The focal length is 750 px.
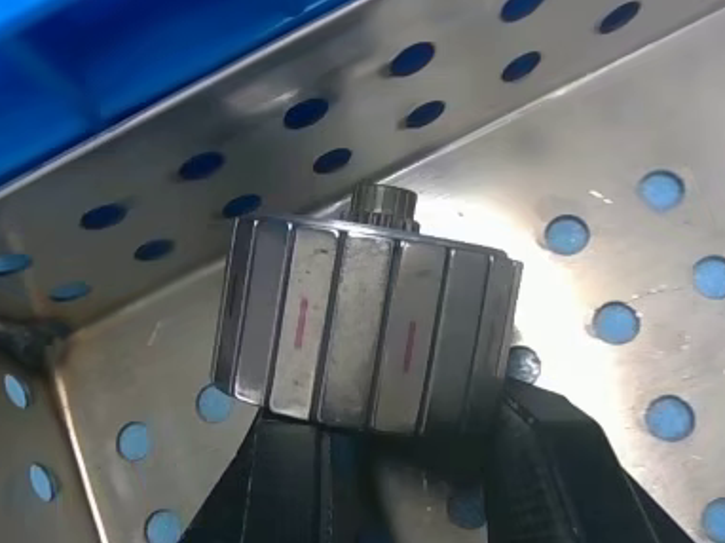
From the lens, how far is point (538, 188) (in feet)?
0.40

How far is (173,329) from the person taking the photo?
0.12 metres

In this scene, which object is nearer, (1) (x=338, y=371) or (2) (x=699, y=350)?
(1) (x=338, y=371)

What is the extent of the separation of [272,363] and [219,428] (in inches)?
1.37

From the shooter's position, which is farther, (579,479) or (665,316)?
(665,316)

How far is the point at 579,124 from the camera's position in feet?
0.41

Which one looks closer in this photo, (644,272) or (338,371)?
(338,371)

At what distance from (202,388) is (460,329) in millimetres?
50

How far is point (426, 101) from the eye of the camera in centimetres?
11.2

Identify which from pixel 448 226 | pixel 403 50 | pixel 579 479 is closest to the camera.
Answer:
pixel 579 479

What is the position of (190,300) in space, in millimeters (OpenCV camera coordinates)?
(-29, 5, 124)

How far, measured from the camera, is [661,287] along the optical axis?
0.383 ft

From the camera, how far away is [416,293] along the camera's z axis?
0.09m

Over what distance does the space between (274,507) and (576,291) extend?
6.6 cm

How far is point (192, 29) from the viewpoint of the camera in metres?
0.09

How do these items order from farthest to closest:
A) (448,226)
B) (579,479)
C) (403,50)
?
(448,226)
(403,50)
(579,479)

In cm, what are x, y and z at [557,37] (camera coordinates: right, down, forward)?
(2.8, -3.4, 11.3)

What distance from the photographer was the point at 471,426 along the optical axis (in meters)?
0.09

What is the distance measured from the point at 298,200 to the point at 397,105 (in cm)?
2.2

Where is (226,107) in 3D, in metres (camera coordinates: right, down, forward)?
(-0.017, -0.020, 0.092)

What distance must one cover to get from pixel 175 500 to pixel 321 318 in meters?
0.05

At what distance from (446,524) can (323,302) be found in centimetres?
4.4

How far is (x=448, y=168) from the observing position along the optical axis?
0.13m
